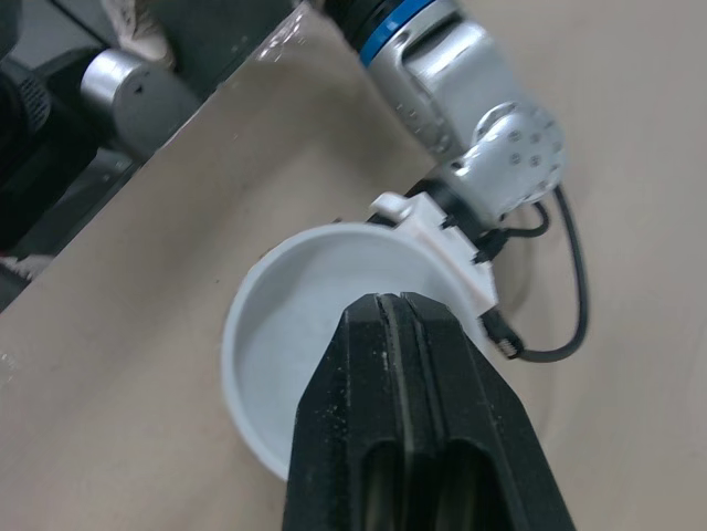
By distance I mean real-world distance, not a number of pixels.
Distance from pixel <304, 264> to pixel <94, 77>?
Answer: 15.1 in
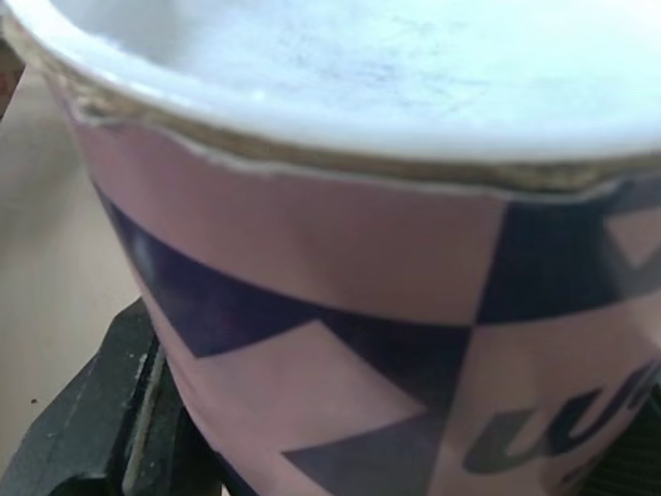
Distance from pixel <645, 426> to pixel <575, 489>?
Answer: 0.4 in
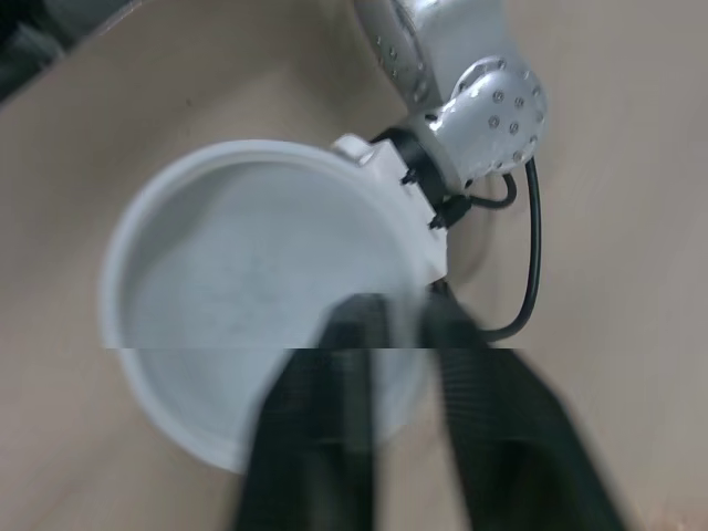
Distance from pixel <124, 96> to pixel <465, 97>?
Answer: 7.1 in
